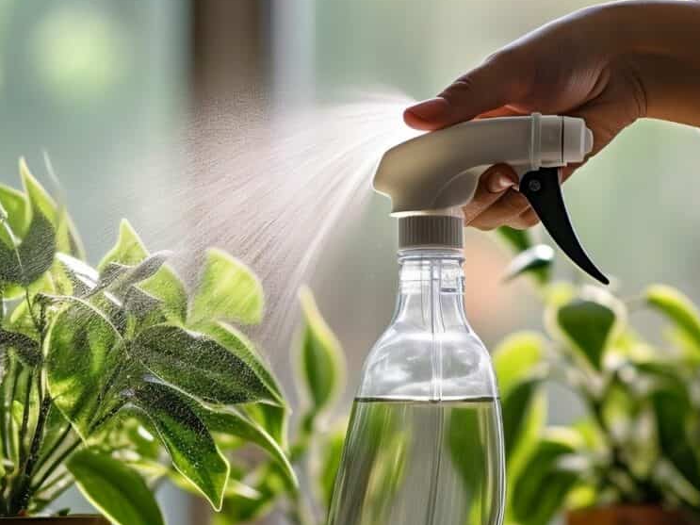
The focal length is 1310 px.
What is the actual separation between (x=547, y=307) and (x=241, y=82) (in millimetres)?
409

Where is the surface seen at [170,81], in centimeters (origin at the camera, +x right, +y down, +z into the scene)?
(-19, -19, 138)

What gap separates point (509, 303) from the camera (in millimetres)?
1308

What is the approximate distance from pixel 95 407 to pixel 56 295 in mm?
64

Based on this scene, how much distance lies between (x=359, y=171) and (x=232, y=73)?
1.90ft

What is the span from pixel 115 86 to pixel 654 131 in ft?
1.82

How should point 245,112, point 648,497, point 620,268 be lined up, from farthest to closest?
point 620,268
point 648,497
point 245,112

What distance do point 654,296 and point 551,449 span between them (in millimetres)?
143

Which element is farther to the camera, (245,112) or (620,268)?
(620,268)

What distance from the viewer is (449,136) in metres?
0.67

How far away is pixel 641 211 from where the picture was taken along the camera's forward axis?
1.34 meters

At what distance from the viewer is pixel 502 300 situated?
51.4 inches

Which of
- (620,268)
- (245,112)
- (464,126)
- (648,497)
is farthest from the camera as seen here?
(620,268)

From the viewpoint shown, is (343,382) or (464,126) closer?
(464,126)

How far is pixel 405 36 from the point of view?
1.36 metres

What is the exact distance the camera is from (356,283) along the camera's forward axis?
4.29ft

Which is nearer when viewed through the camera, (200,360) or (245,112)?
(200,360)

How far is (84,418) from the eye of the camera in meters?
0.68

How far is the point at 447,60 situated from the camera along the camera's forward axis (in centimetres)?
135

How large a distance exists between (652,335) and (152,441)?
67 centimetres

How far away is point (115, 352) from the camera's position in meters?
0.68

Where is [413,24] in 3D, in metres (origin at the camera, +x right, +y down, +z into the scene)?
(0.06, -0.24, 1.36)

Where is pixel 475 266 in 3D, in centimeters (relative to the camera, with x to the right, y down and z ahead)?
(12, 0, 130)
